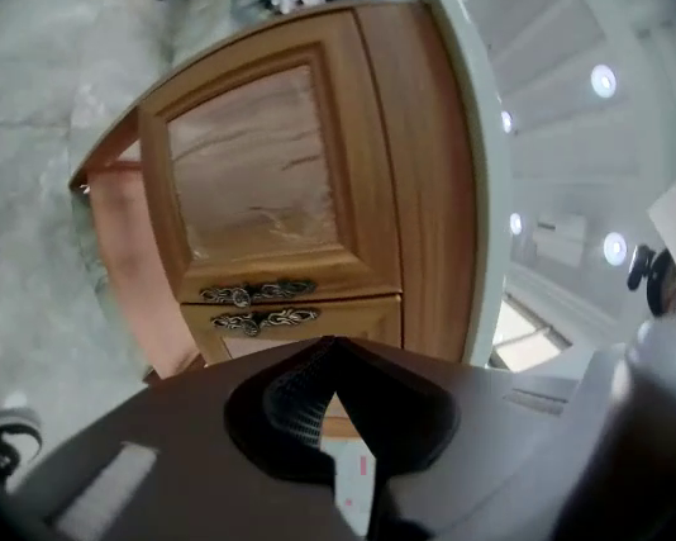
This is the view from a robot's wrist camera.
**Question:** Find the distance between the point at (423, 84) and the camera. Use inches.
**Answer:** 3.9

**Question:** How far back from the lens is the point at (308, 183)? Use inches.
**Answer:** 5.6

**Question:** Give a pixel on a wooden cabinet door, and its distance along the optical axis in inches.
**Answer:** (257, 170), 5.6 inches

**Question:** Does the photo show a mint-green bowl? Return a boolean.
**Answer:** false

